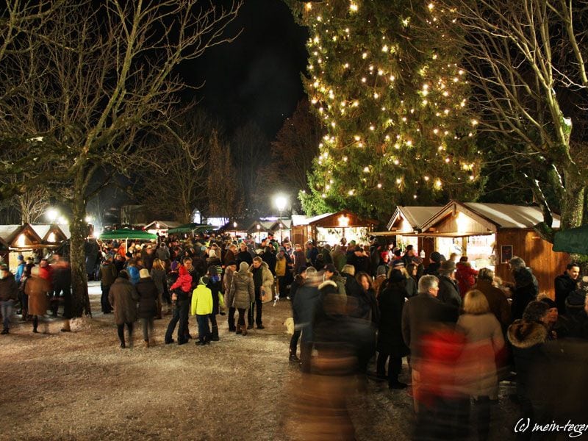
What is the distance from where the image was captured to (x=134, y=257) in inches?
577

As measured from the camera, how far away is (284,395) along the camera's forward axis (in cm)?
718

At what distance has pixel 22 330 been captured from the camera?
12.8m

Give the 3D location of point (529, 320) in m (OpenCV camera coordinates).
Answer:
(2.35, 0.99, 5.07)

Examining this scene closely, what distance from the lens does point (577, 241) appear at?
8.64 metres

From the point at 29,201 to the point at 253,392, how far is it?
3259 cm

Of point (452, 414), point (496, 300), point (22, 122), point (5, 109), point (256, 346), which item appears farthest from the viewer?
point (5, 109)

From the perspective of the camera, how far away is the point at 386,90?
23893mm

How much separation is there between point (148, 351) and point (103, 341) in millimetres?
1792

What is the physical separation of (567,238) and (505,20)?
6.66m

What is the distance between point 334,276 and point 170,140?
34.5 m

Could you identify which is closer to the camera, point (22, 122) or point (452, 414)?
point (452, 414)

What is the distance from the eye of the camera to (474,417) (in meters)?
6.02

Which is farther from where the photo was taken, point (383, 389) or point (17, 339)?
point (17, 339)

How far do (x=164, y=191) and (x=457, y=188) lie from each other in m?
27.0

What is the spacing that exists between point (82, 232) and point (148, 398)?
8.15 m

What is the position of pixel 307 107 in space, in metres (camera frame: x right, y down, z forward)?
(1.25, -10.39, 47.08)

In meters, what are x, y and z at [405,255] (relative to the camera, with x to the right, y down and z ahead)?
(3.11, 0.98, 14.26)

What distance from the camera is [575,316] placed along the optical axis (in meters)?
5.22

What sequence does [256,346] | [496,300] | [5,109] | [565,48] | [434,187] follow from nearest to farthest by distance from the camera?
[496,300] → [256,346] → [5,109] → [565,48] → [434,187]

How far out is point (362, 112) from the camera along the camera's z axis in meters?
24.8

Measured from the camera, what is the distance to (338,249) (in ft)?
57.7
